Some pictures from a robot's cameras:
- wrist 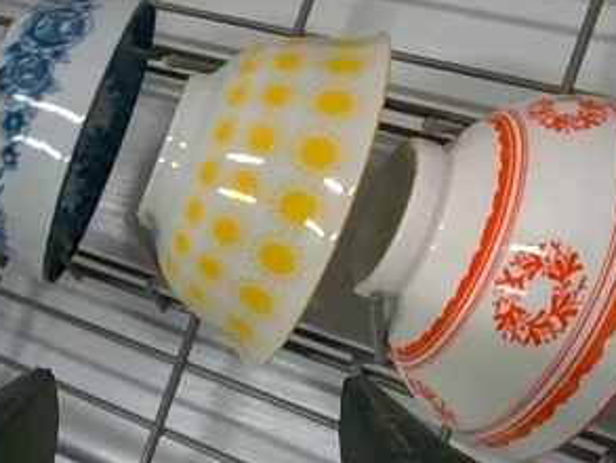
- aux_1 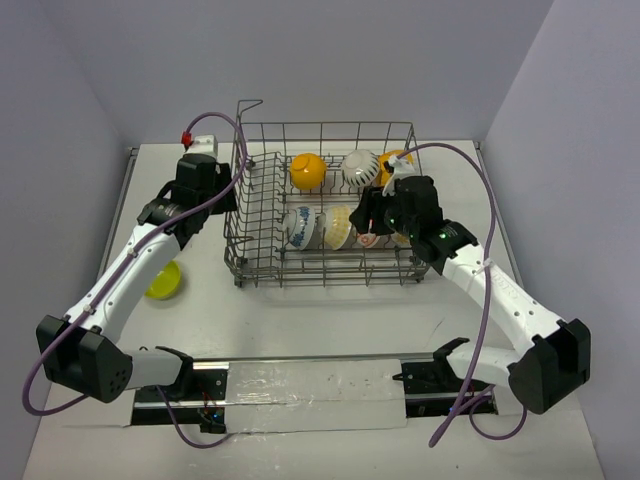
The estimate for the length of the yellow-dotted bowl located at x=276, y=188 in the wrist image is 95mm.
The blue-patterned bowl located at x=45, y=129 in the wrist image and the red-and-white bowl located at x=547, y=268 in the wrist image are 159mm apart.
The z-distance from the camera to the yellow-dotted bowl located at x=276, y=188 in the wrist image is 235mm.
